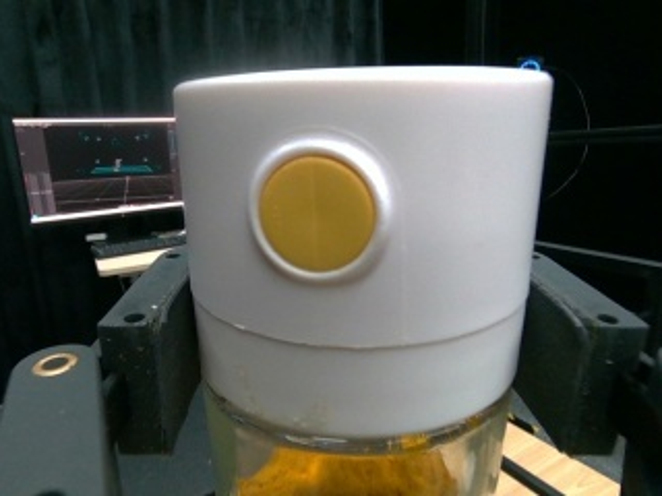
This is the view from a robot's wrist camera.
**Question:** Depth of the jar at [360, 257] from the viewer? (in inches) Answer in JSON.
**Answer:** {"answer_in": 2.3}

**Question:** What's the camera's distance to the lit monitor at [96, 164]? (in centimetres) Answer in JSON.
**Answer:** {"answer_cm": 148.7}

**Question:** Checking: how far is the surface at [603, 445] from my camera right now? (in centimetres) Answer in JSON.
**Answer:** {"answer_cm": 7.6}

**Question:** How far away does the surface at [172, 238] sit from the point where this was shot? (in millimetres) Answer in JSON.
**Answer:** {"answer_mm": 1591}

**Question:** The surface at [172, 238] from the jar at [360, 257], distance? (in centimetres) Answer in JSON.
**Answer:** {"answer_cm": 163.8}

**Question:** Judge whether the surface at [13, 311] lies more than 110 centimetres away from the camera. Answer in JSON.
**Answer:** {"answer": true}

